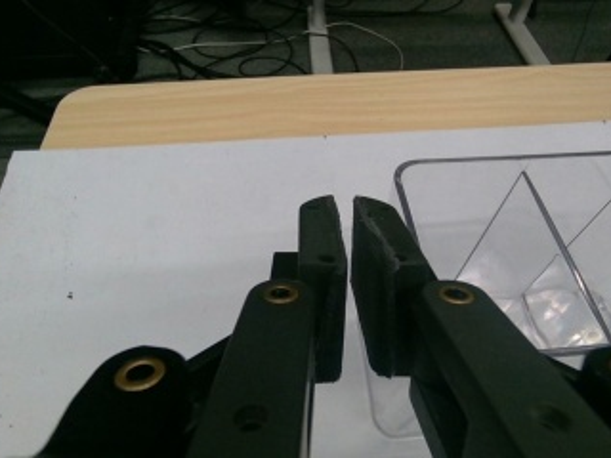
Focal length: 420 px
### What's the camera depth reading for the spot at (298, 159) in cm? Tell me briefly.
26.4cm, roughly.

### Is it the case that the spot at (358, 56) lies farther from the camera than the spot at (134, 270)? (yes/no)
Yes.

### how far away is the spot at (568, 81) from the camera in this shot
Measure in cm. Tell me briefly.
34.5cm or so.

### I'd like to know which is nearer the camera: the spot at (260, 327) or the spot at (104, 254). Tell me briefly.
The spot at (260, 327), by the look of it.

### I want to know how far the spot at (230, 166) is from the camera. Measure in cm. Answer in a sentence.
The spot at (230, 166) sits about 26.0cm away.

